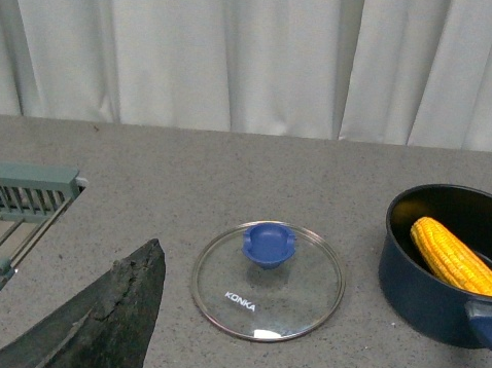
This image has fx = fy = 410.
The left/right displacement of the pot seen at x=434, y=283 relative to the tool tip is 115 mm right.
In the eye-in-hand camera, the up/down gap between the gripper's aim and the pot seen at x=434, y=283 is 196 mm down.
